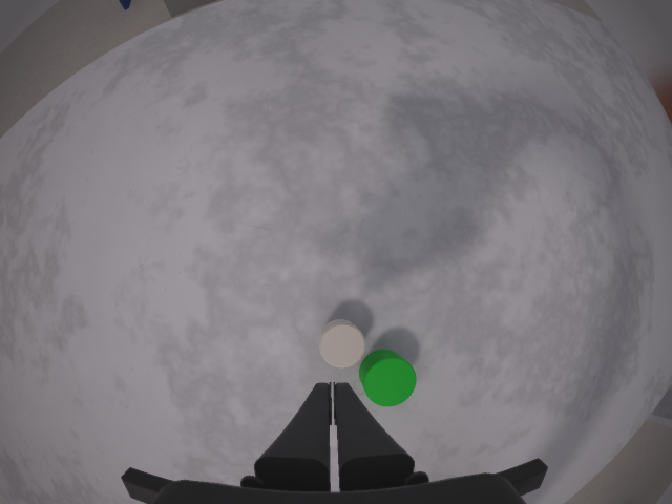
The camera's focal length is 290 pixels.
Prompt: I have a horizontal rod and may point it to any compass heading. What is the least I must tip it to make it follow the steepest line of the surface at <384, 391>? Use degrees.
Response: About 0°.

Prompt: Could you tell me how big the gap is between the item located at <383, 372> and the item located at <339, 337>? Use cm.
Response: About 0.8 centimetres.

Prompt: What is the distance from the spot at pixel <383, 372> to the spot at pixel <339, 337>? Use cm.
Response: About 3.6 centimetres.

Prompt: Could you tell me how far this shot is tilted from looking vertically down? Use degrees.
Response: About 8°.

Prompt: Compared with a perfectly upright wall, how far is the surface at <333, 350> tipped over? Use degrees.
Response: About 90°.

